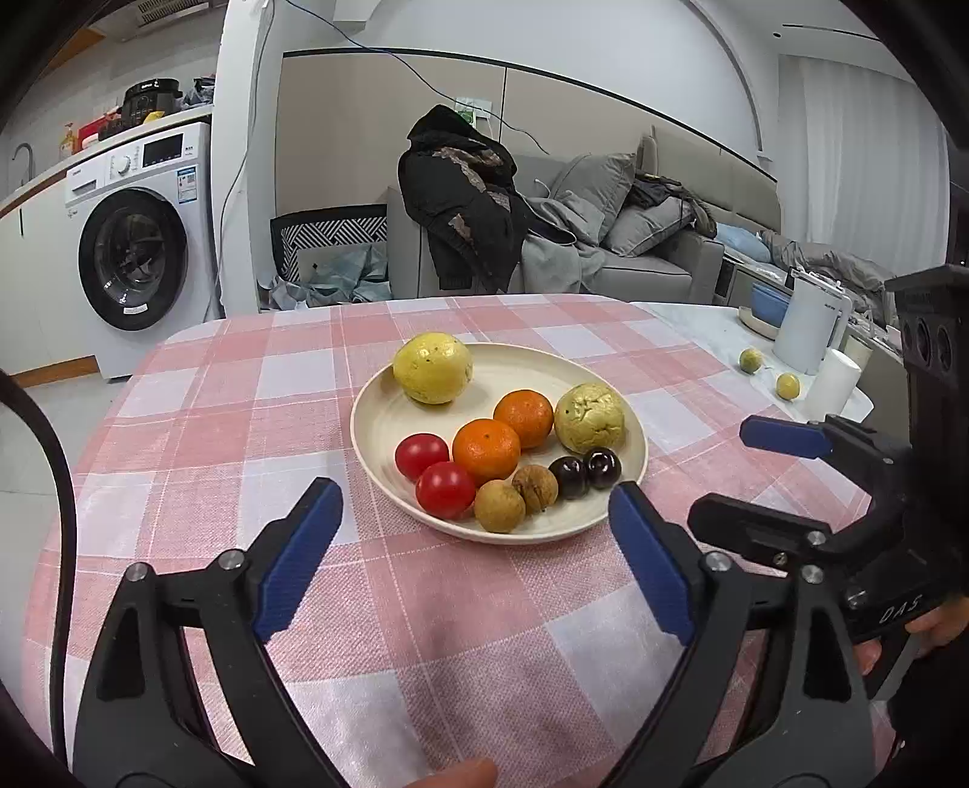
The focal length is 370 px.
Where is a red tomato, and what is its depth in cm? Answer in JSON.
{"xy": [446, 488], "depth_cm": 18.0}
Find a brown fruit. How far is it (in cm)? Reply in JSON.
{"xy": [533, 482], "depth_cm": 19.1}
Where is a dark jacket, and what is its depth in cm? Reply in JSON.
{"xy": [455, 176], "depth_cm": 85.9}
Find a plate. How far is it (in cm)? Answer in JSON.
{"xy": [385, 414], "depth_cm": 25.8}
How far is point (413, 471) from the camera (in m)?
0.198
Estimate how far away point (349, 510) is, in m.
0.193
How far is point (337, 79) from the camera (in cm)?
108.9
